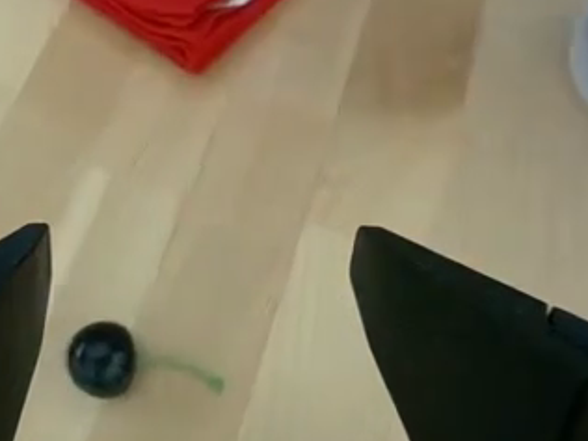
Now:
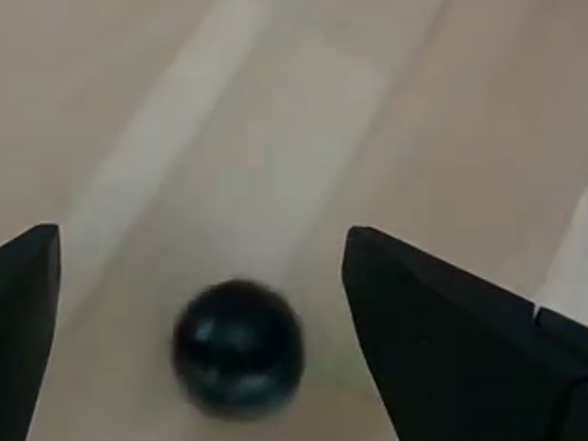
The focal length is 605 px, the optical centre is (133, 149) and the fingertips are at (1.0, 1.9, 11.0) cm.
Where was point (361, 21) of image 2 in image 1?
[162, 168]
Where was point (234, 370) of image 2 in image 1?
[100, 368]
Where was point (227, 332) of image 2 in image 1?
[94, 347]
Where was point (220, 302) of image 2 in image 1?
[89, 333]
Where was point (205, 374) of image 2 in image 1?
[86, 372]
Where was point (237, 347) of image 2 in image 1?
[98, 354]
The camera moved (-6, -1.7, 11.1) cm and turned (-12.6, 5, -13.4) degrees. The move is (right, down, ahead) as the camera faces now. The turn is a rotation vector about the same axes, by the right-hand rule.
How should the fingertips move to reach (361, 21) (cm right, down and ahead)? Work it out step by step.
Same point in image 1: (162, 168)
Lens distortion: small
With the camera's turn undone = (162, 168) rotated by (12.6, -5, 13.4) degrees = (120, 35)
Shift in x = 120 - 361 = -241 px
Pixels from centre = 120 - 133 = -13 px
Depth = (focal length * move right - pixels from centre * move ahead) / shift = (605 * (-6) - (-13) * 11.1) / (-241) = (-3630 - (-144.3)) / (-241) = -3485.7 / (-241) = 14.5 cm
Right of the camera = (x - centre x) * depth / focal length = (361 - 133) * 14.5 / 605 = 5.5 cm
Down from the camera = (y - centre y) * depth / focal length = (21 - 149) * 14.5 / 605 = -3.1 cm
Offset = (right, down, depth) - fingertips = (5.5, -3.1, 14.5) - (1.0, 1.9, 11.0) = (4.5, -5.0, 3.5) cm
Between the fingers? no
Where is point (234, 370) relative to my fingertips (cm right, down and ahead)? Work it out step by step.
Same point in image 1: (100, 368)
Lens distortion: small
With the camera's turn undone = (100, 368) rotated by (12.6, -5, 13.4) degrees = (17, 210)
Shift in x = 17 - 234 = -217 px
Pixels from centre = 17 - 133 = -116 px
Depth = (focal length * move right - pixels from centre * move ahead) / shift = (605 * (-6) - (-116) * 11.1) / (-217) = (-3630 - (-1287.6)) / (-217) = -2342.4 / (-217) = 10.8 cm
Right of the camera = (x - centre x) * depth / focal length = (234 - 133) * 10.8 / 605 = 1.8 cm
Down from the camera = (y - centre y) * depth / focal length = (370 - 149) * 10.8 / 605 = 3.9 cm
Offset = (right, down, depth) - fingertips = (1.8, 3.9, 10.8) - (1.0, 1.9, 11.0) = (0.8, 2.0, -0.2) cm
Between the fingers? no
